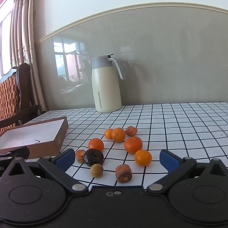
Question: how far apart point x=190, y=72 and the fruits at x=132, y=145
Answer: Approximately 53.8 cm

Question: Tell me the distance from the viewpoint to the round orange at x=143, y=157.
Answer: Approximately 24.0 cm

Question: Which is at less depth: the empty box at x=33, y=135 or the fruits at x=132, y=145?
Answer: The fruits

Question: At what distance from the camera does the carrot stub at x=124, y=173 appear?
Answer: Approximately 20.6 cm

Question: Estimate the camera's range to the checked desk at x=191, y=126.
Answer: Approximately 36.6 cm

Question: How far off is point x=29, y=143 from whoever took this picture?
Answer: Approximately 40.9 cm

